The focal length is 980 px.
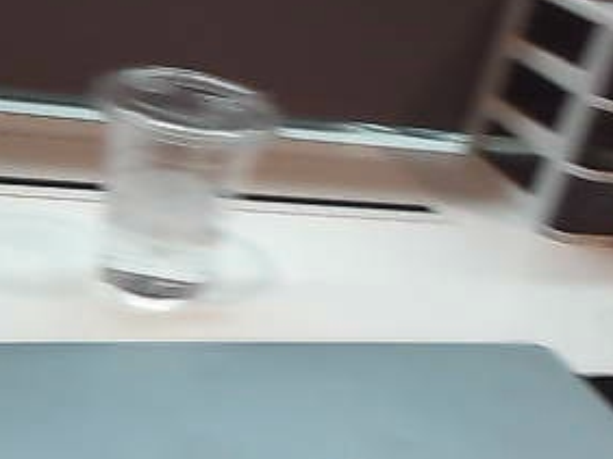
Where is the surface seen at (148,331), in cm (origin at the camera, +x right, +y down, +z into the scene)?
(-7.8, 5.1, 48.4)

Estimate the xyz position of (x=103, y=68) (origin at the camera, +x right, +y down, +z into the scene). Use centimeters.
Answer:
(-15.0, -11.9, 72.4)

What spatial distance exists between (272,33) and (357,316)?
0.936 feet

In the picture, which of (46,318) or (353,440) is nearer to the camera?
(353,440)

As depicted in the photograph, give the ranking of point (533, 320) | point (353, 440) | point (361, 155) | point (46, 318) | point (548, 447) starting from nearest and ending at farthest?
1. point (353, 440)
2. point (548, 447)
3. point (46, 318)
4. point (533, 320)
5. point (361, 155)

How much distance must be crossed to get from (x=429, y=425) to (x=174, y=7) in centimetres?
40.9

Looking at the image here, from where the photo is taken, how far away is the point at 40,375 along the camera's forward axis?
391 millimetres

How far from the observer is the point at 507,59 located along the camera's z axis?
2.600 feet

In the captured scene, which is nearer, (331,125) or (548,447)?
(548,447)

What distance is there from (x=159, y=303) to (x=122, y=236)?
44 millimetres

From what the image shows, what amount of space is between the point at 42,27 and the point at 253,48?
0.16 m

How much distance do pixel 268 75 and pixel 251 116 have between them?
0.29m

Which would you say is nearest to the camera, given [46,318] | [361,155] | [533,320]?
[46,318]

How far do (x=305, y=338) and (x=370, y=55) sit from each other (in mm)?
334

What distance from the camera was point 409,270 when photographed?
0.62m

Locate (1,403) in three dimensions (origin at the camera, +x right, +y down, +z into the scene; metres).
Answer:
(-0.116, 0.066, 0.368)

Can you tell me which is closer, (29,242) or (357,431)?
(357,431)

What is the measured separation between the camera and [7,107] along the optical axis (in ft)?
2.41

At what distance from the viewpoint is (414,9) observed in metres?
0.78

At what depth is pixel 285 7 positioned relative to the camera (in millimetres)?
743

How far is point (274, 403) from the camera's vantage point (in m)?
0.41

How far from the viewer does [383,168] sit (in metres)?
0.80

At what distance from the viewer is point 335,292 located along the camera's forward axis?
1.879ft
